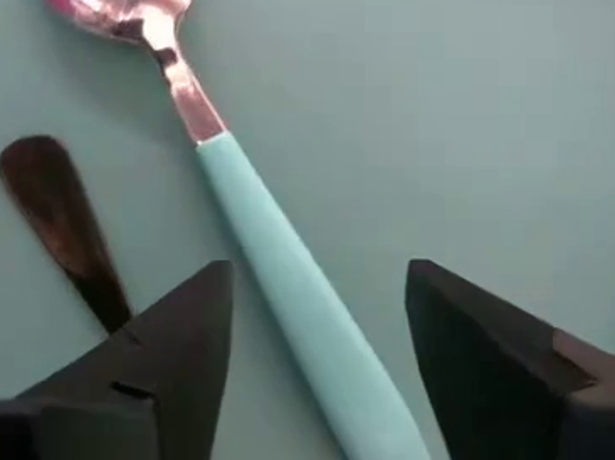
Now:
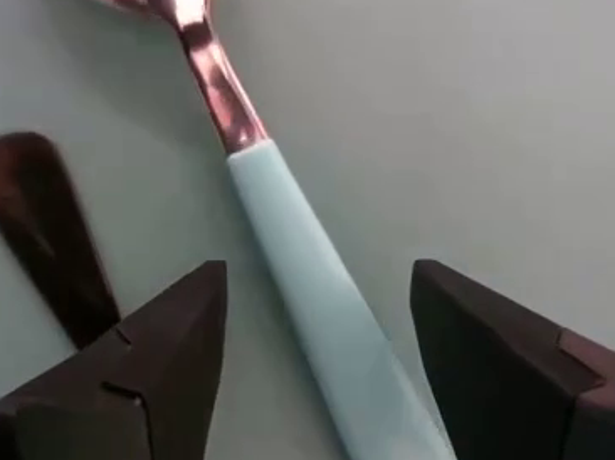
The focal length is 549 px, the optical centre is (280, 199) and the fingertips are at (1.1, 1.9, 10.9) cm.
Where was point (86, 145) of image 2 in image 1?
[89, 147]
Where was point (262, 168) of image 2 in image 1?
[225, 156]
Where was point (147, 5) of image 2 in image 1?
[129, 38]
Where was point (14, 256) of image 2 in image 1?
[40, 245]
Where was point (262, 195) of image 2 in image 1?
[226, 175]
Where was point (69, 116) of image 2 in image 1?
[72, 124]
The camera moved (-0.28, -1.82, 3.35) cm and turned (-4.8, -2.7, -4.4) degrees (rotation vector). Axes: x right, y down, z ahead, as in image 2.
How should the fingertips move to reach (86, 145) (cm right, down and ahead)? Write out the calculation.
Same point in image 1: (89, 147)
Lens distortion: small
Corrected for the turn = (89, 147) rotated by (4.8, 2.7, 4.4) degrees = (122, 88)
Shift in y = 88 - 145 = -57 px
Pixels from centre = 88 - 199 = -111 px
Depth = (focal length * move down - pixels from centre * move ahead) / shift = (549 * (-1.82) - (-111) * 3.35) / (-57) = (-999.18 - (-371.85)) / (-57) = -627.33 / (-57) = 11.0 cm
Right of the camera = (x - centre x) * depth / focal length = (86 - 280) * 11.0 / 549 = -3.9 cm
Down from the camera = (y - centre y) * depth / focal length = (145 - 199) * 11.0 / 549 = -1.1 cm
Offset = (right, down, depth) - fingertips = (-3.9, -1.1, 11.0) - (1.1, 1.9, 10.9) = (-5.0, -3.0, 0.1) cm
Between the fingers? no
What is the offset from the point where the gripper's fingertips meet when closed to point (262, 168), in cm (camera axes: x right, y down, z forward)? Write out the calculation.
Same point in image 1: (225, 156)
Lens distortion: small
Corrected for the turn = (225, 156) rotated by (4.8, 2.7, 4.4) degrees = (256, 106)
Shift in y = 106 - 168 = -62 px
Pixels from centre = 106 - 199 = -93 px
Depth = (focal length * move down - pixels from centre * move ahead) / shift = (549 * (-1.82) - (-93) * 3.35) / (-62) = (-999.18 - (-311.55)) / (-62) = -687.63 / (-62) = 11.1 cm
Right of the camera = (x - centre x) * depth / focal length = (262 - 280) * 11.1 / 549 = -0.4 cm
Down from the camera = (y - centre y) * depth / focal length = (168 - 199) * 11.1 / 549 = -0.6 cm
Offset = (right, down, depth) - fingertips = (-0.4, -0.6, 11.1) - (1.1, 1.9, 10.9) = (-1.5, -2.5, 0.2) cm
Between the fingers? no
